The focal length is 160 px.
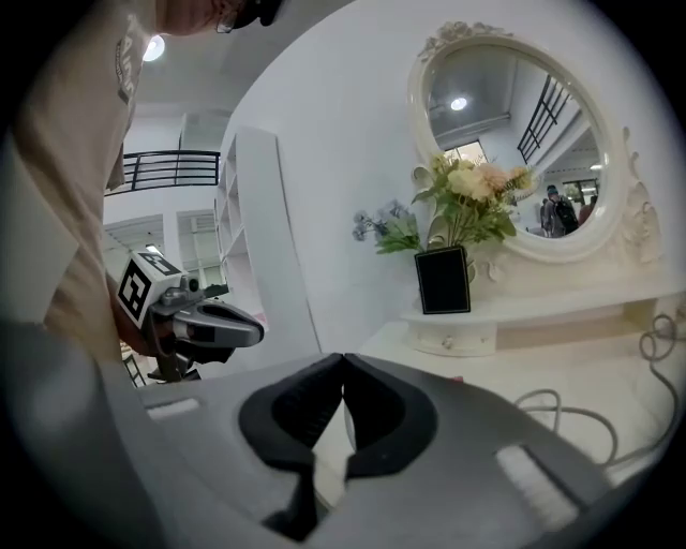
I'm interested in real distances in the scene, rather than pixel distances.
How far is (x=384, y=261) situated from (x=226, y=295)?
73.51 inches

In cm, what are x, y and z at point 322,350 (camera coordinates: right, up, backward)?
(-13.0, -45.6, -90.2)

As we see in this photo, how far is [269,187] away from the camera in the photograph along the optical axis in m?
0.797

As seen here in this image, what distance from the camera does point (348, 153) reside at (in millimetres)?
532

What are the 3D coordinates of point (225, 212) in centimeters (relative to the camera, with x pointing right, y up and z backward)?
(-93.6, 47.7, -107.3)

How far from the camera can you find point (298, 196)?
778mm

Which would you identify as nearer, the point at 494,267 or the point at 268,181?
the point at 494,267

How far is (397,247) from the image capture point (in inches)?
14.17

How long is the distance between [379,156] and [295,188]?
501 millimetres

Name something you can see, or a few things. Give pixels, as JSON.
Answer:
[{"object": "oval mirror", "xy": [518, 141]}]

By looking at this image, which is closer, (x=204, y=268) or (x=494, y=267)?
(x=494, y=267)

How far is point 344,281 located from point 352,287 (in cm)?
4.5

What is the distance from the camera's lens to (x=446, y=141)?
0.973 feet

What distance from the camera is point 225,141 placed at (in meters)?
1.878

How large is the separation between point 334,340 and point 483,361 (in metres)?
0.681

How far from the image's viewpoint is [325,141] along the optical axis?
592 mm

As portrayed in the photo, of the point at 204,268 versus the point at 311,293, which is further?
the point at 204,268

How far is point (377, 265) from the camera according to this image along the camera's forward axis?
0.555 metres
